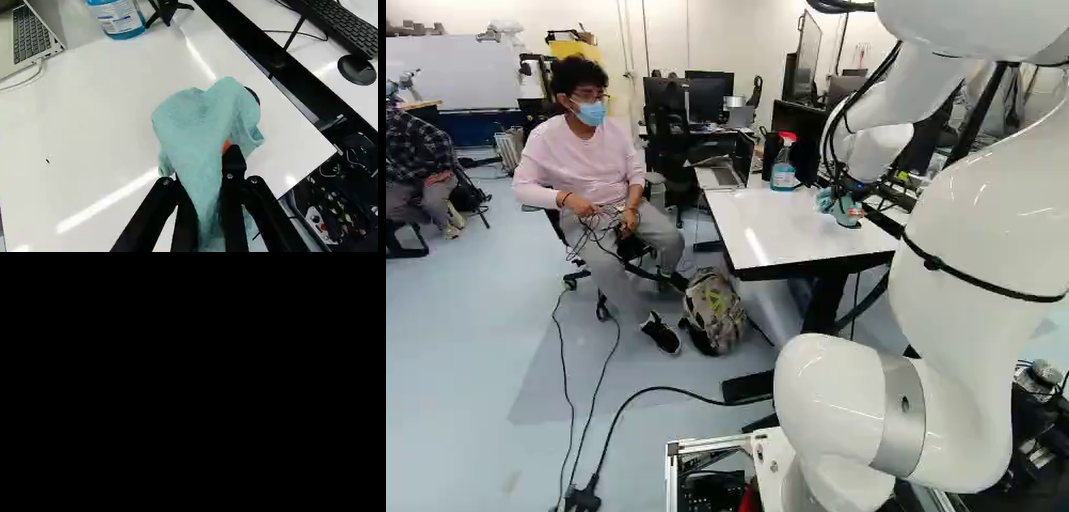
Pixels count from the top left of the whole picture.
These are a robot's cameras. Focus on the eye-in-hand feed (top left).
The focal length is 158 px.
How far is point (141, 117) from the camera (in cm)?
33.8
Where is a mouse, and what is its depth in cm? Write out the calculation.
Location: (357, 70)
Edge pixels: (338, 61), (375, 79)
Size in pixels = √((375 - 338)² + (79 - 61)²) = 41 px
Actual size ≈ 9.0 cm
Depth = focal length · actual size / size in pixels = 158 · 9.0 / 41 = 34.7 cm
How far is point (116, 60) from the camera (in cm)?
40.1
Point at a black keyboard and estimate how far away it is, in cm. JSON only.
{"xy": [323, 12], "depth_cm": 40.6}
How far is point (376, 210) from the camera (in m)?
0.739
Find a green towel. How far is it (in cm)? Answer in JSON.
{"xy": [207, 117], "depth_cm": 15.2}
